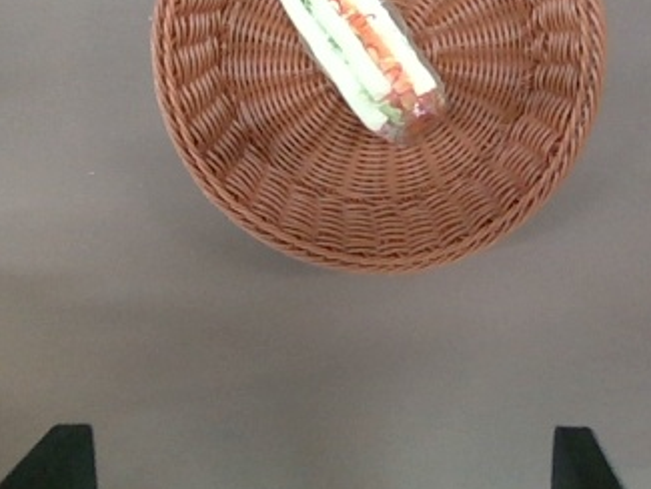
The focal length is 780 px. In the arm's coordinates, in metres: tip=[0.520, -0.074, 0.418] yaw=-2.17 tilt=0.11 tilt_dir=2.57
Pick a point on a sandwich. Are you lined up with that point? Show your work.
Sandwich: at (353, 35)
Going straight down, the gripper lands at: (365, 102)
Offset right in the image ≈ -0.005 m
Offset up in the image ≈ 0.056 m
Image right, in the arm's axes = (cos(yaw), sin(yaw)) = (cos(-2.17), sin(-2.17)) = (-0.564, -0.826)
Image up, in the arm's axes = (-sin(yaw), cos(yaw)) = (0.826, -0.564)
Move = offset right * image right + offset up * image up = -0.005 * (-0.564, -0.826) + 0.056 * (0.826, -0.564) = (0.049, -0.027) m
Goal = tip + move = (0.520, -0.074) + (0.049, -0.027) = (0.569, -0.101) m
Distance to move = sqrt(0.049^2 + (-0.027)^2) = 0.056 m
Lined up (within 0.02 m)? 0.056 >= 0.02, so no
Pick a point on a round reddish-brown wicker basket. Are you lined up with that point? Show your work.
Round reddish-brown wicker basket: at (223, 137)
Going straight down, the gripper lands at: (365, 102)
Offset right in the image ≈ -0.100 m
Offset up in the image ≈ -0.019 m
Image right, in the arm's axes = (cos(yaw), sin(yaw)) = (cos(-2.17), sin(-2.17)) = (-0.564, -0.826)
Image up, in the arm's axes = (-sin(yaw), cos(yaw)) = (0.826, -0.564)
Move = offset right * image right + offset up * image up = -0.100 * (-0.564, -0.826) + (-0.019) * (0.826, -0.564) = (0.041, 0.093) m
Goal = tip + move = (0.520, -0.074) + (0.041, 0.093) = (0.561, 0.019) m
Distance to move = sqrt(0.041^2 + 0.093^2) = 0.102 m
Lined up (within 0.02 m)? 0.102 >= 0.02, so no
